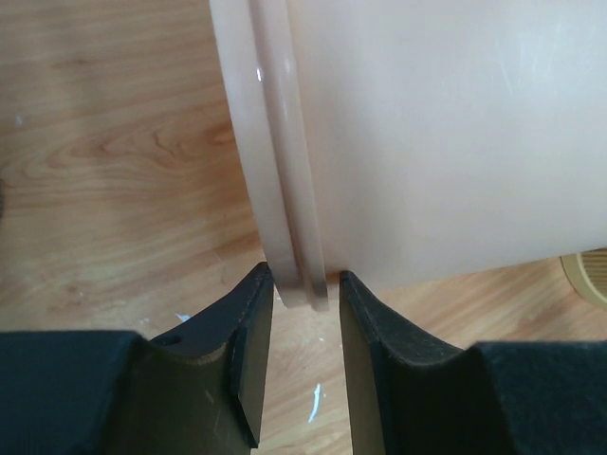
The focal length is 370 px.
In terms of distance to the camera, which is greater: the spot at 311,290 or the spot at 327,335? Answer in a sentence.
Given the spot at 311,290 and the spot at 327,335, the farther one from the lens is the spot at 327,335.
Which object has the greater depth, the spot at 448,206 or the spot at 385,392? Answer in a sentence.
Of the two, the spot at 448,206 and the spot at 385,392, the farther is the spot at 448,206.
Tell me how far into the scene the spot at 587,206 sits, measured from the camera. Measure in millimetres. A rough figure will do. Answer in a sentence.
From the lens, the spot at 587,206 is about 161 millimeters away.
So how far away from us is the spot at 528,326 in this picture, in millimetres? A rough figure will do. Answer in a sentence.
Measured from the camera, the spot at 528,326 is 409 millimeters away.
I'd like the distance from the camera to the spot at 391,66. Measure in millimetres. A rough figure will do. Answer in a sentence.
The camera is separated from the spot at 391,66 by 125 millimeters.
In the actual world, the spot at 528,326 is how far from the spot at 448,206, in millimetres? A rough figure will do. Answer in a sentence.
Measured in 3D, the distance from the spot at 528,326 to the spot at 448,206 is 340 millimeters.
